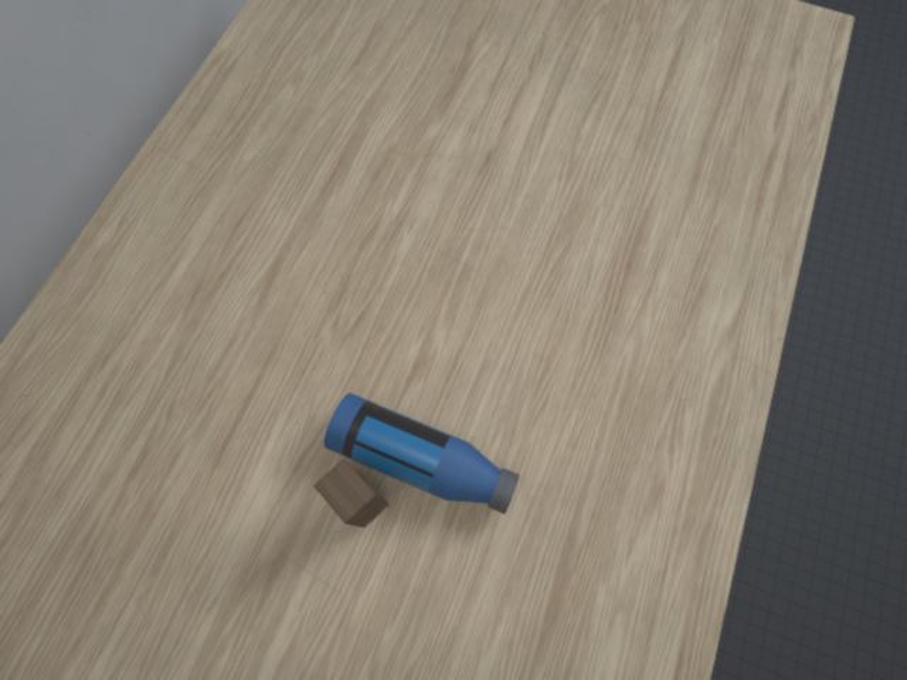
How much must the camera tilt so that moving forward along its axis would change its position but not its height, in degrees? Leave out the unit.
70

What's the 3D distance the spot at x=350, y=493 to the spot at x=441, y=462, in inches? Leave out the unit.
2.8

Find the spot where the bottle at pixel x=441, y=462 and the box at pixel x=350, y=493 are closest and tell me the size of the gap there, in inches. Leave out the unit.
0.2

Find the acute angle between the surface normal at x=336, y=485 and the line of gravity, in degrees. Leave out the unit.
0

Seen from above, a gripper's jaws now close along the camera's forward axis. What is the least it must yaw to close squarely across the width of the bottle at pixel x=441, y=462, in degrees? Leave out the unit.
23

